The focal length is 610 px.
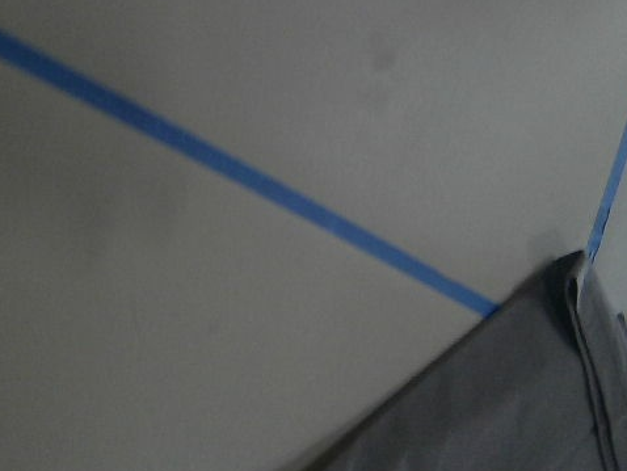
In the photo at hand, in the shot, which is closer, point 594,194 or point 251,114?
point 251,114

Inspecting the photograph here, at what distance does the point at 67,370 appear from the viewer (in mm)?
236

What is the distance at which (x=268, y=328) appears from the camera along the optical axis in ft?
0.89

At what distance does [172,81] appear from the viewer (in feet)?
0.83

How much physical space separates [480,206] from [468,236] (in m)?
0.02

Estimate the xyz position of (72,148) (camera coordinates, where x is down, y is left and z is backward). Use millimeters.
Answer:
(-33, 92, -235)

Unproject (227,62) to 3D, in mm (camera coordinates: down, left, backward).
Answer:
(-75, 37, -262)

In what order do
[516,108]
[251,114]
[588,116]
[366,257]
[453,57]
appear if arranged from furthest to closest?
[588,116] → [516,108] → [453,57] → [366,257] → [251,114]

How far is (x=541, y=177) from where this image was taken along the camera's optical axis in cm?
34.6

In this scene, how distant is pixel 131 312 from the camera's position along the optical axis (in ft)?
0.81

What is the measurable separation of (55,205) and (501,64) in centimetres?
23.9

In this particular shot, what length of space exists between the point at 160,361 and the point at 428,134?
16.9 centimetres

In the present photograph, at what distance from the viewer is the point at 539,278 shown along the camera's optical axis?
1.137 ft

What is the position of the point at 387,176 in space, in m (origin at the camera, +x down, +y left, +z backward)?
(-0.029, -0.036, -0.299)

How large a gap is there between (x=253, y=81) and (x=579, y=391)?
261 millimetres

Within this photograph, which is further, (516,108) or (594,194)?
(594,194)

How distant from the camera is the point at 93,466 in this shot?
0.24 metres

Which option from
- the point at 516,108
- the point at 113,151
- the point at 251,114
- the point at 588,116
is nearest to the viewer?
the point at 113,151

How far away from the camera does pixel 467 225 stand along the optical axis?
0.32 m

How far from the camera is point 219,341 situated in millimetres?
262

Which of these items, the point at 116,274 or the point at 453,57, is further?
the point at 453,57

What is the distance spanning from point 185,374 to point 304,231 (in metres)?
0.08

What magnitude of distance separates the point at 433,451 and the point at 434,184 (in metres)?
0.14
